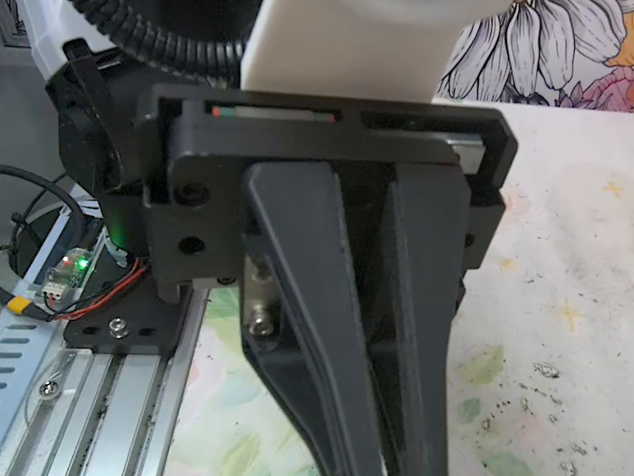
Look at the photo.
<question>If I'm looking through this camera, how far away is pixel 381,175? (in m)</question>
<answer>0.140 m</answer>
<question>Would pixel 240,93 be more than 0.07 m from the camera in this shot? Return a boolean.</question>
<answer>true</answer>
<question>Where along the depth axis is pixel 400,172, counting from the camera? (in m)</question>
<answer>0.137 m</answer>
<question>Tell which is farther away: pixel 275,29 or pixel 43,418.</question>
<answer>pixel 43,418</answer>
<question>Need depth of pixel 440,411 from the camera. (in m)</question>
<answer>0.114 m</answer>
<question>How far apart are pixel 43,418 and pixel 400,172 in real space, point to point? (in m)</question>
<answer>0.308 m</answer>
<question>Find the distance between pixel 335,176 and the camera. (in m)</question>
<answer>0.134 m</answer>
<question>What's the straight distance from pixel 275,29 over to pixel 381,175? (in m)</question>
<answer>0.040 m</answer>
